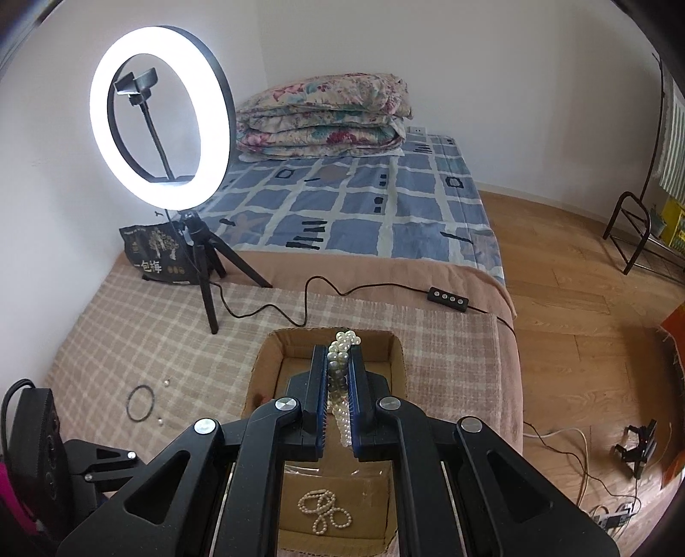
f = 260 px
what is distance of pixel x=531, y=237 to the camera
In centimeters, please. I'd estimate 98.5 centimeters.
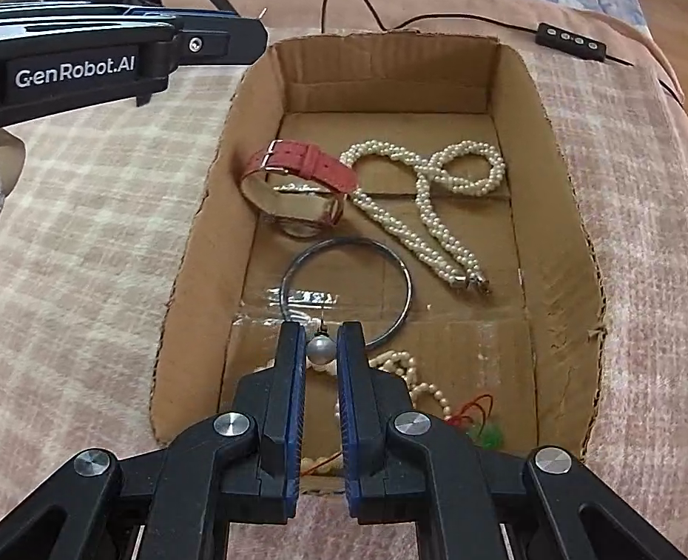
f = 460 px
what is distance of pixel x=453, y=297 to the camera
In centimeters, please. I'd estimate 23.2 centimeters.
